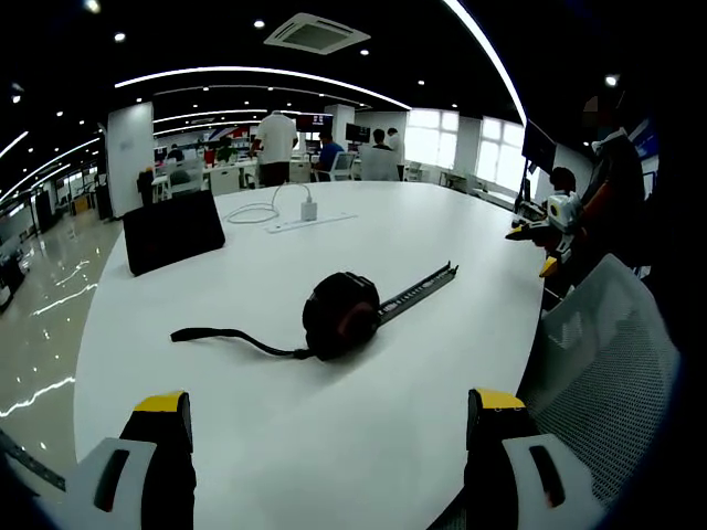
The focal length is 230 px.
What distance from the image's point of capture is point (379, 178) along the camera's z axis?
6.293 feet

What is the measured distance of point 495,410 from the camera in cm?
7.1

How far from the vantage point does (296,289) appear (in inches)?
14.02

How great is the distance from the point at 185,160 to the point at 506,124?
626.2 cm

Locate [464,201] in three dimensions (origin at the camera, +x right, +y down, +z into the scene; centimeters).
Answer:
(77.0, -49.2, 125.8)

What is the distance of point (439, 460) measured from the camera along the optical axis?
151 mm

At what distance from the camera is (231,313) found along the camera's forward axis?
298 mm

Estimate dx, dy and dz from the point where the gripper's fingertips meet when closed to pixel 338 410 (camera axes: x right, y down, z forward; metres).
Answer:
(-0.005, 0.064, 0.083)

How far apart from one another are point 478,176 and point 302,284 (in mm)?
5874

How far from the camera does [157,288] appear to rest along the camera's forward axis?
1.058 feet

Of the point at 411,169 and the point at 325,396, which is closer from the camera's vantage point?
the point at 325,396

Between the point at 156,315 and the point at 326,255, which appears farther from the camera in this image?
the point at 326,255

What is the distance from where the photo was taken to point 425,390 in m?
0.219

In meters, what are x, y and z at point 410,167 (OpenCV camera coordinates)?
(1.718, -2.793, 5.134)

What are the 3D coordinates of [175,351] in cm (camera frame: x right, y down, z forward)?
(-20.2, 8.7, 22.6)

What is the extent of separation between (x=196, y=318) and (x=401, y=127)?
276.27 inches

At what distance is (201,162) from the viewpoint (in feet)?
7.642

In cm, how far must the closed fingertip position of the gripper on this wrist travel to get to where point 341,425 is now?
10.0

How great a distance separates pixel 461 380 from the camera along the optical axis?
22.8cm

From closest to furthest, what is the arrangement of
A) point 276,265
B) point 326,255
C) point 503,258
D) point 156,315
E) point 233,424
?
1. point 233,424
2. point 156,315
3. point 276,265
4. point 326,255
5. point 503,258

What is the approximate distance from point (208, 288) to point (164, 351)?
138mm

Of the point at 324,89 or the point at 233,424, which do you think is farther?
the point at 324,89

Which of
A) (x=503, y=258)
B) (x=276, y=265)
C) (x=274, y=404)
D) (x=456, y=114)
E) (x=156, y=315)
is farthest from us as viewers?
(x=456, y=114)

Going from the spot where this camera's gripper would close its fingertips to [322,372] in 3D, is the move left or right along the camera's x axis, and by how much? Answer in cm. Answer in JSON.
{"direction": "left", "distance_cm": 2.3}

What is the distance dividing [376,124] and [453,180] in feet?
10.839

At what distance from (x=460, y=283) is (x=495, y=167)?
5.641m

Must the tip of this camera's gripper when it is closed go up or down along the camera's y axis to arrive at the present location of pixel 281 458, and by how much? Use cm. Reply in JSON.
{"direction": "down", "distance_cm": 9.1}
